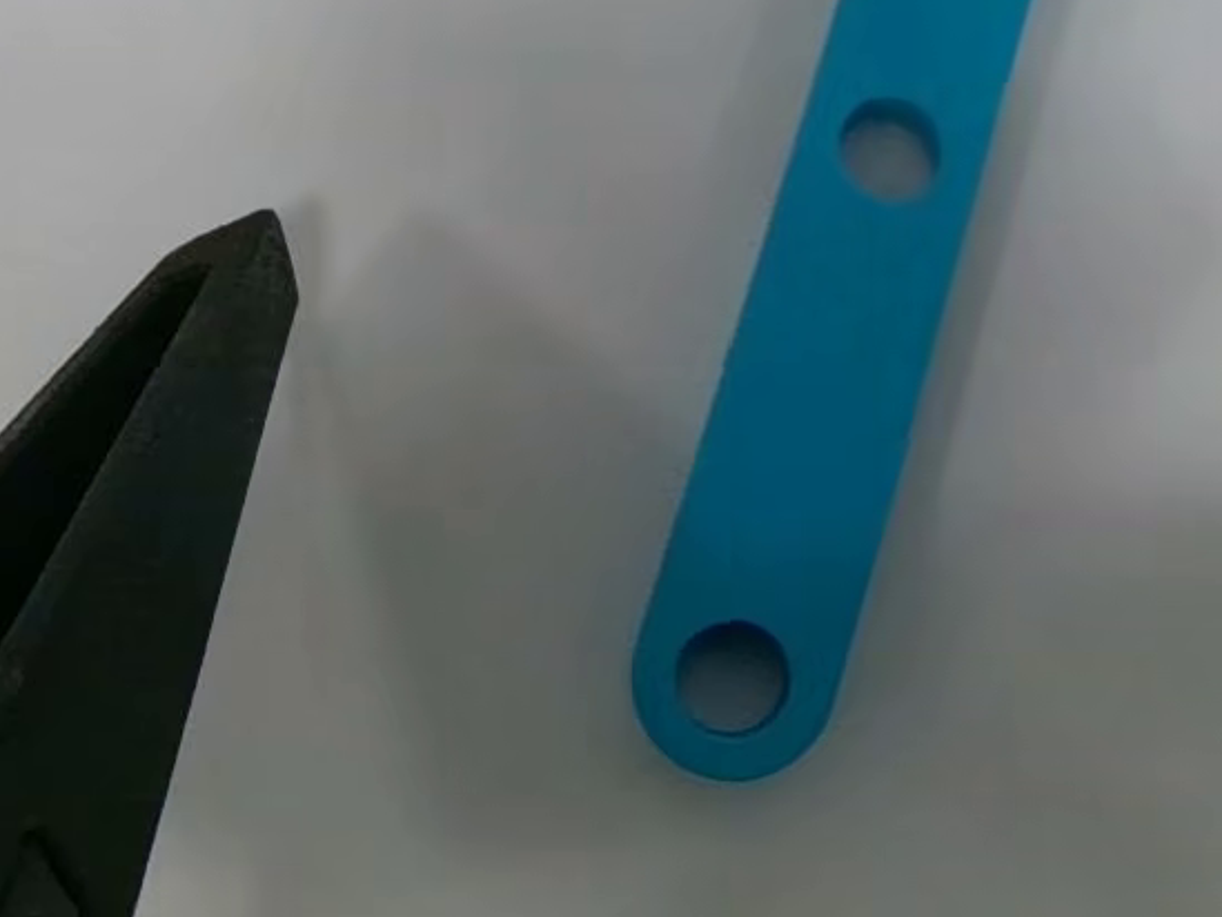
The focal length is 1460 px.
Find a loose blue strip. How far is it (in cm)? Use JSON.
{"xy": [864, 203], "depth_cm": 13.9}
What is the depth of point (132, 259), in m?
0.140
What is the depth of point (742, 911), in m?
0.132
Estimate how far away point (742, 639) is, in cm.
13.4
